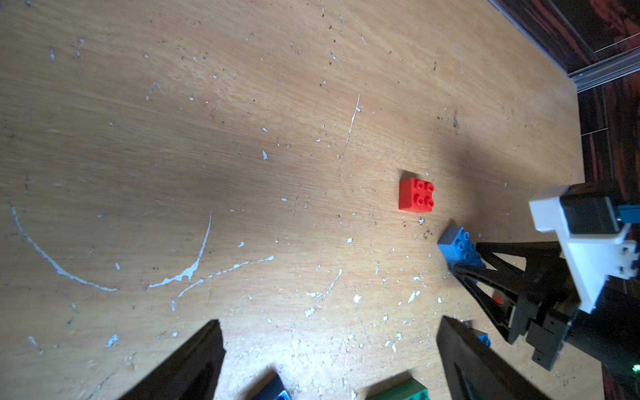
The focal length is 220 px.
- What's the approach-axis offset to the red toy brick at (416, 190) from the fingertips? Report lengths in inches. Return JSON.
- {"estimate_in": 6.5}
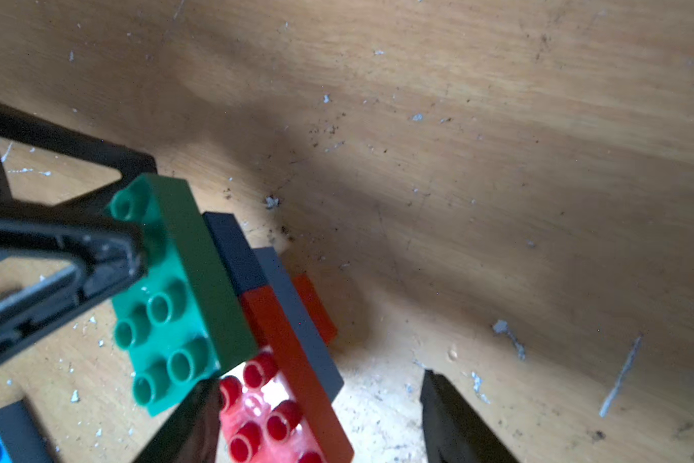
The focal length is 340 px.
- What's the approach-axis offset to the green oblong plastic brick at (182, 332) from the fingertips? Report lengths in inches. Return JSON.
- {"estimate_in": 0.5}
